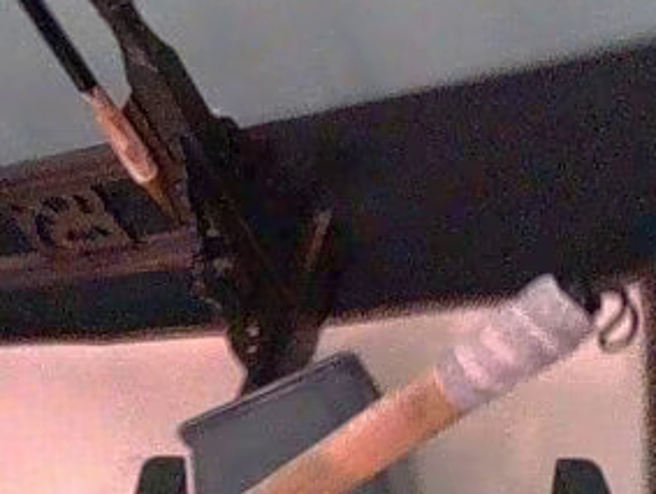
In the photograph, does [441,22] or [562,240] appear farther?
[441,22]

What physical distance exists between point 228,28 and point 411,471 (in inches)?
10.62

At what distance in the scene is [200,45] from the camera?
1.605ft

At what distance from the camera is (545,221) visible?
1.197 feet

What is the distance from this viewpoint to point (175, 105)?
0.294 meters

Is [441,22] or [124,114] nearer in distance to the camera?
[124,114]

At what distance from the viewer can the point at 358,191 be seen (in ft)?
1.419

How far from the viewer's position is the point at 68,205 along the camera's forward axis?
1.148 feet

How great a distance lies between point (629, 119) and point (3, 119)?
1.244ft

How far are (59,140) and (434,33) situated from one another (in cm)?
25.5

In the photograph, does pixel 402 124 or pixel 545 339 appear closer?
pixel 545 339

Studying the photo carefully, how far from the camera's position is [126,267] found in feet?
1.191

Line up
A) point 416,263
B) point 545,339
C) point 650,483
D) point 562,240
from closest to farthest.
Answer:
1. point 545,339
2. point 650,483
3. point 562,240
4. point 416,263

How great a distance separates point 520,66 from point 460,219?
0.351ft

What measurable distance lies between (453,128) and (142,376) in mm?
183

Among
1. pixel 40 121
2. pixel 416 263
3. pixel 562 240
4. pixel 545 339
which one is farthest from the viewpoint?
pixel 40 121

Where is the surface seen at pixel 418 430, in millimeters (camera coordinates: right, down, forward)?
(19, 39, 199)

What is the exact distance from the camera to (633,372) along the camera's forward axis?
0.294 m

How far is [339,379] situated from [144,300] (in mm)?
181

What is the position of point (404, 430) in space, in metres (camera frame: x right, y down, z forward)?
(0.017, 0.039, 0.200)

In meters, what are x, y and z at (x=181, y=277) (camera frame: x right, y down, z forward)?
(-0.069, 0.014, 0.434)

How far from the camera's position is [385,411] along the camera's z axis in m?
0.202

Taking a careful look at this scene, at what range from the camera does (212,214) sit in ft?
1.026
